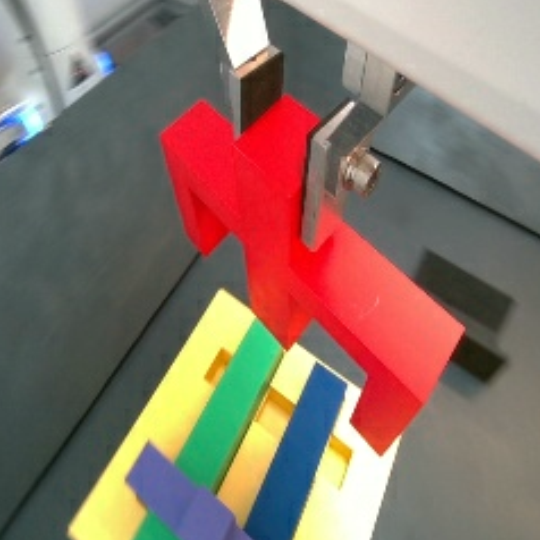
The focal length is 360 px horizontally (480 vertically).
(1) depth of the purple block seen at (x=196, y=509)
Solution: About 25.2 centimeters.
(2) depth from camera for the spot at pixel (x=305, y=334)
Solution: About 46.3 centimeters.
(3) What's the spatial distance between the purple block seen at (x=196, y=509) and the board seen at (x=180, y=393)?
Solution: About 12.6 centimeters.
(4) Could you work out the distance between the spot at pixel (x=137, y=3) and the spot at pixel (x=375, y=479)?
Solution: About 84.7 centimeters.
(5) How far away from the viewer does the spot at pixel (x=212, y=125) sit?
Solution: About 19.9 centimeters.
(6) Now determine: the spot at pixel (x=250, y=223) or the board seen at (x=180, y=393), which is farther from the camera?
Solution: The board seen at (x=180, y=393).
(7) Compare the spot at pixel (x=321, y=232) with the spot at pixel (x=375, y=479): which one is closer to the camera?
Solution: The spot at pixel (x=321, y=232).
